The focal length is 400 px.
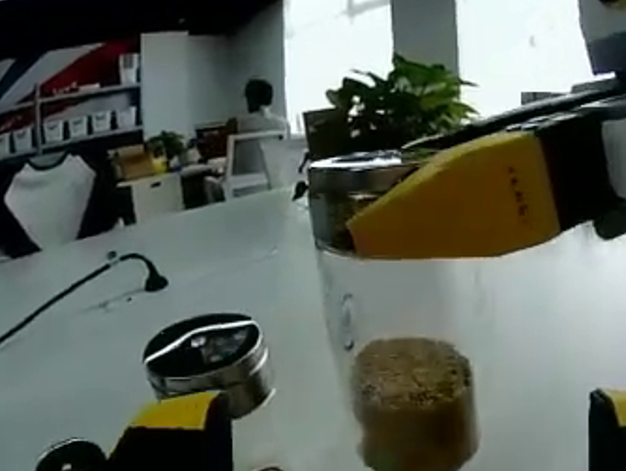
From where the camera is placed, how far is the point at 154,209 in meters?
2.678

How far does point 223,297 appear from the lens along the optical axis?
0.506 metres

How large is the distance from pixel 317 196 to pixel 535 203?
5.9 centimetres

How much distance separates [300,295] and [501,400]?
0.287m

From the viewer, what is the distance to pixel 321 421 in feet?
0.861

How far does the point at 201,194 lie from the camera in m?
3.019

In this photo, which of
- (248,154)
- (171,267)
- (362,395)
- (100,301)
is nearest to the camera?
(362,395)

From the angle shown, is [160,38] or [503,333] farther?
[160,38]

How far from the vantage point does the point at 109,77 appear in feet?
13.852

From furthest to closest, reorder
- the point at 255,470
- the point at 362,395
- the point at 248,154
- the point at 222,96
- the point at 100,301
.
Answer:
the point at 222,96 → the point at 248,154 → the point at 100,301 → the point at 255,470 → the point at 362,395

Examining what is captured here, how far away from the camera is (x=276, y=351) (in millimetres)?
363

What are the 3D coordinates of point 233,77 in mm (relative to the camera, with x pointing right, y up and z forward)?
(-1191, 2121, 5096)

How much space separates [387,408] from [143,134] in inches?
198.44

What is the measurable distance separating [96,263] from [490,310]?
721mm

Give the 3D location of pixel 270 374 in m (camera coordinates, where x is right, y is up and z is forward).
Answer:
(-0.020, -0.057, 0.157)

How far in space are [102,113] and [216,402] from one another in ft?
16.426

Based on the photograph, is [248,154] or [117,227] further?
[248,154]

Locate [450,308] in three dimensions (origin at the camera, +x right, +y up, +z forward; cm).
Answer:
(3.9, -2.2, 10.8)

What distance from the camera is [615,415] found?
69 millimetres

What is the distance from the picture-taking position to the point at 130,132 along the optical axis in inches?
171.84

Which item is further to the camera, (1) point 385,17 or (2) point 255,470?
(1) point 385,17

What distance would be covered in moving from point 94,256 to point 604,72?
2.981ft

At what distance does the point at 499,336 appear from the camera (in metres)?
0.323
